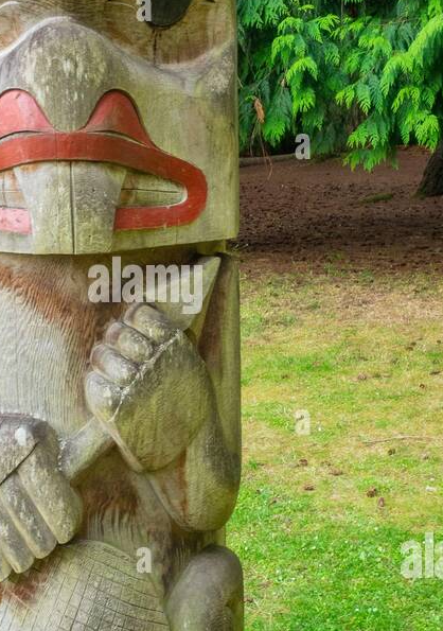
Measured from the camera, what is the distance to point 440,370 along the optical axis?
968 cm

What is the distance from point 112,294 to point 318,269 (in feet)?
33.1

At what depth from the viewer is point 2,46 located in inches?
134

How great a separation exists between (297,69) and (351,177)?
10253 mm

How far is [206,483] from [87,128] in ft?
3.84

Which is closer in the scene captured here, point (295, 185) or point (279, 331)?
point (279, 331)

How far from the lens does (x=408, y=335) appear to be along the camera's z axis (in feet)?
35.1

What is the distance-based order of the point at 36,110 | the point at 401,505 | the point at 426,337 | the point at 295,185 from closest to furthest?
1. the point at 36,110
2. the point at 401,505
3. the point at 426,337
4. the point at 295,185

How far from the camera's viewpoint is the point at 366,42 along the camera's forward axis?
11.4 meters

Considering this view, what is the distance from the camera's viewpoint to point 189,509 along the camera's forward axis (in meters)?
3.68

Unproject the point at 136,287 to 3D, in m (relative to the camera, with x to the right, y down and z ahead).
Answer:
(-0.26, -0.08, 3.57)

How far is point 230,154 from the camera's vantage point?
362 centimetres

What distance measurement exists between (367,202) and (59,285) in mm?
15263

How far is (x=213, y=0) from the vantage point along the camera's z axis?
3595mm

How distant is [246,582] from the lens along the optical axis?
20.5ft

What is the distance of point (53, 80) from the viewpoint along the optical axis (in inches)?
126

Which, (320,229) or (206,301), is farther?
(320,229)

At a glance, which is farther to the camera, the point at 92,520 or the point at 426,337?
the point at 426,337

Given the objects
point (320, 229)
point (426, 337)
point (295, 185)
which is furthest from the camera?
point (295, 185)

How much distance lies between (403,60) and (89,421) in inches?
328

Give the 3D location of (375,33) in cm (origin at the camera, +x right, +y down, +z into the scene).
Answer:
(147, -271, 1144)

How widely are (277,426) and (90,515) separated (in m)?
5.05

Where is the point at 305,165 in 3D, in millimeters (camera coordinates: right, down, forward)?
(1668, -2981, 23633)
